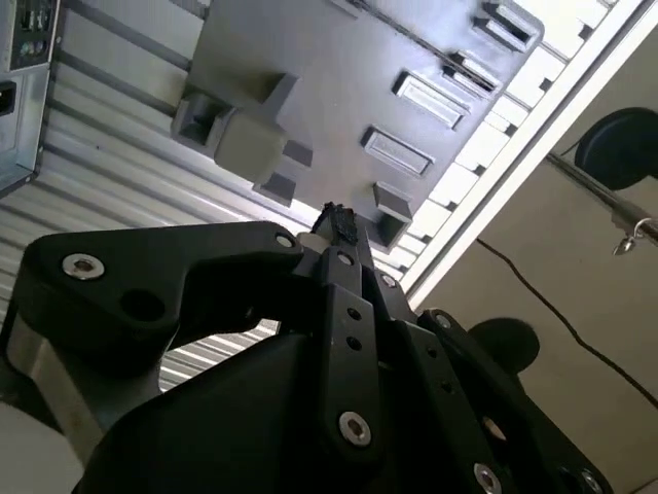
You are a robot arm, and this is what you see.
What's the camera depth reading for the point at [517, 261]? Answer: 1.346 meters
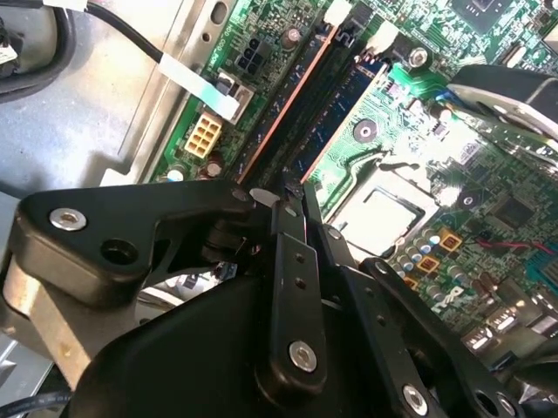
What's the camera depth reading for the point at [514, 213]? Answer: 0.197 meters
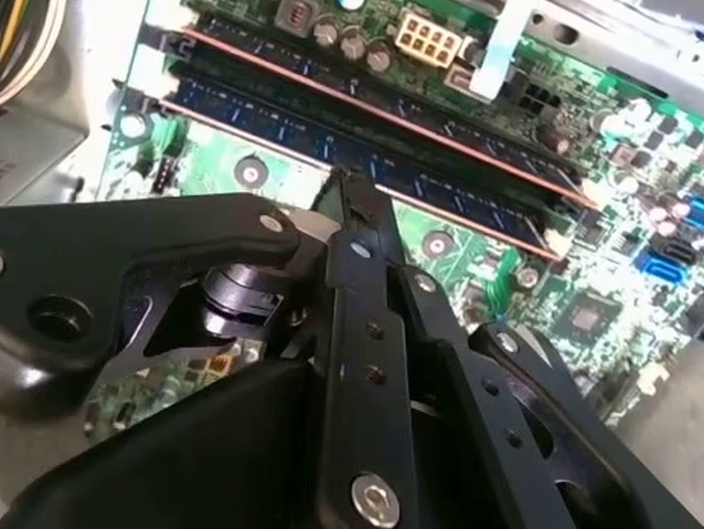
What's the camera depth reading for the point at [518, 261]? Answer: 0.234 meters
